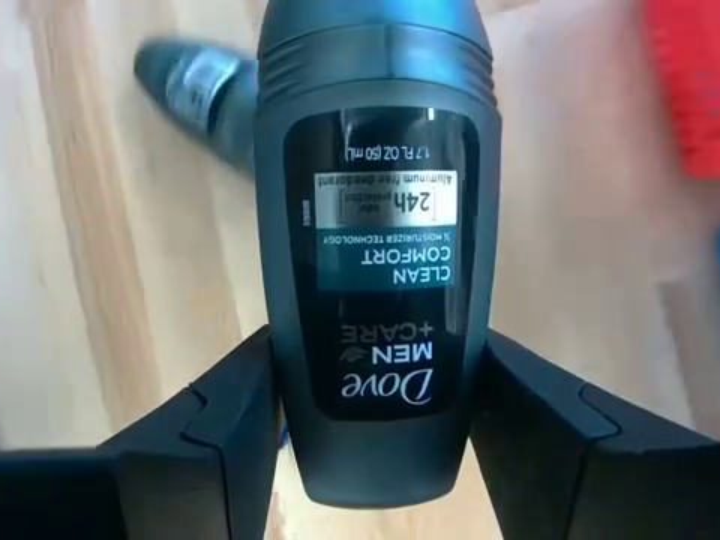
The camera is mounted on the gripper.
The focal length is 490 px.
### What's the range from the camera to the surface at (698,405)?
about 20 centimeters

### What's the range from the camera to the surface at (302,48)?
about 8 centimeters

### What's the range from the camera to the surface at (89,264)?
about 23 centimeters

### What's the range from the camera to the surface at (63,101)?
about 23 centimeters

